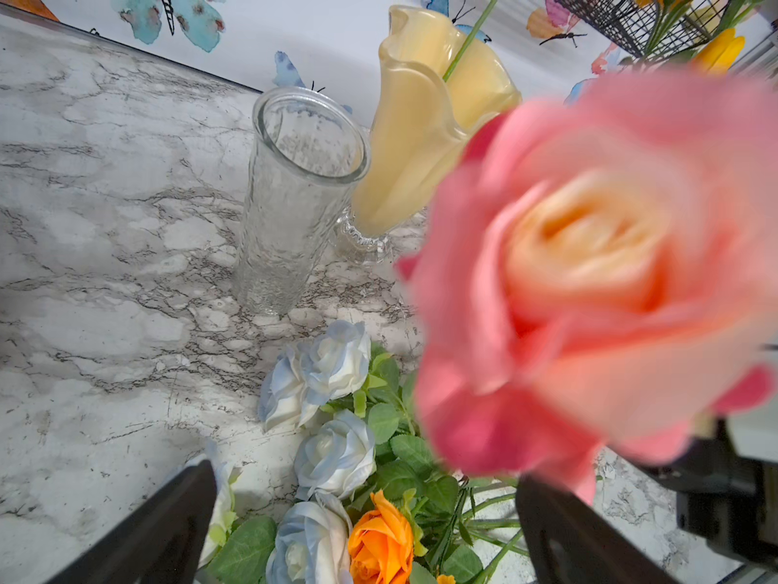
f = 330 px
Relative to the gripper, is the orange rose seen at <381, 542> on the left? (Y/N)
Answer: N
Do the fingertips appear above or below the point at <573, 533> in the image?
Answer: above
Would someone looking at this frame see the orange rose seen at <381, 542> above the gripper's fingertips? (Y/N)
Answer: N
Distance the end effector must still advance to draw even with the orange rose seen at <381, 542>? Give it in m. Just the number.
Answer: 0.068
